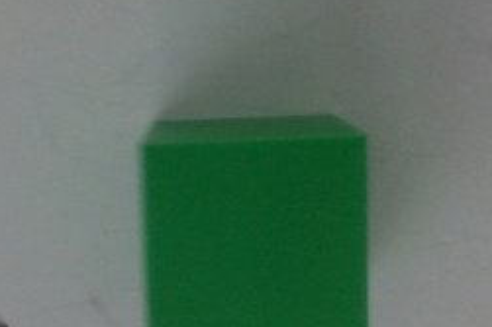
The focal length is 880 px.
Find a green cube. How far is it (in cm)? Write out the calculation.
Position in the image: (255, 239)
Endpoints: (144, 243), (367, 233)
Span in the image = sqrt((367 - 144)**2 + (243 - 233)**2) = 223 px
Physical span ~ 5.1 cm
Depth = focal length * physical span / span in the image = 880 * 5.1 / 223 = 20.1 cm
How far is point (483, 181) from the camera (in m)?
0.250
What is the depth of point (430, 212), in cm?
25.0
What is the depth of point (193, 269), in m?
0.199
